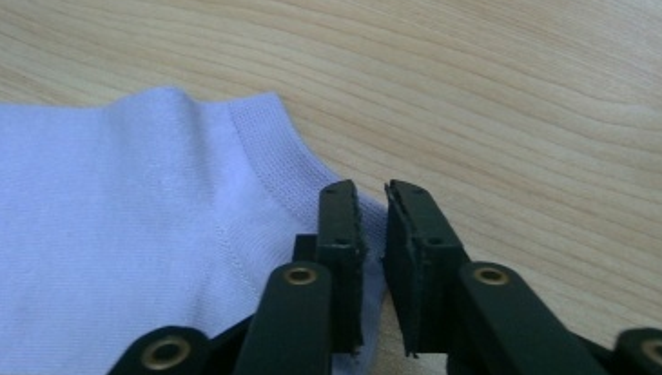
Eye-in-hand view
Q: Distance from camera to the sock at (116, 223): does it exceed 1.8 inches? (yes/no)
A: yes
Q: How much distance separates the camera from the point at (158, 4)? I need it in inches. No need to be exact. Number only.
A: 6
Q: depth from camera for the point at (613, 24)
I need it in inches. No need to be exact. Number only.
A: 6
Q: Tell which is farther away: the point at (327, 111) or the point at (111, 8).
A: point at (111, 8)
Q: Could you tell me how far apart the point at (613, 24) and the point at (557, 89) really are? I need it in inches. No need to be exact. Number only.
A: 2
Q: How far does the camera sit from the point at (653, 142)? I need it in inches. No need to be exact. Number only.
A: 5
Q: How far is the point at (557, 89) from where the picture was taken? I need it in inches. No need to be exact. Number only.
A: 6
